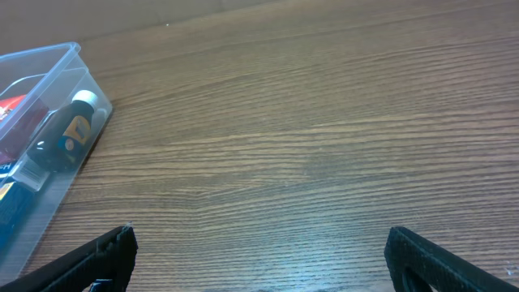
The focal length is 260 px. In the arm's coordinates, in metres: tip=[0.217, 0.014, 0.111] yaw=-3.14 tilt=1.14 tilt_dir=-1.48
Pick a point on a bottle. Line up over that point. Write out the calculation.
Bottle: at (70, 130)
Going straight down, the gripper lands: below the picture
Error right in the picture: about -0.249 m
Error up in the picture: about 0.181 m
Picture right, in the arm's axes = (cos(yaw), sin(yaw)) = (cos(-3.14), sin(-3.14)) = (-1.000, -0.002)
Picture up, in the arm's axes = (-sin(yaw), cos(yaw)) = (0.002, -1.000)
Move = error right * picture right + error up * picture up = -0.249 * (-1.000, -0.002) + 0.181 * (0.002, -1.000) = (0.249, -0.181) m
New position = tip + move = (0.217, 0.014) + (0.249, -0.181) = (0.466, -0.167) m
Length of the move = sqrt(0.249^2 + (-0.181)^2) = 0.308 m
Already lined up (within 0.02 m)? 0.308 >= 0.02, so no
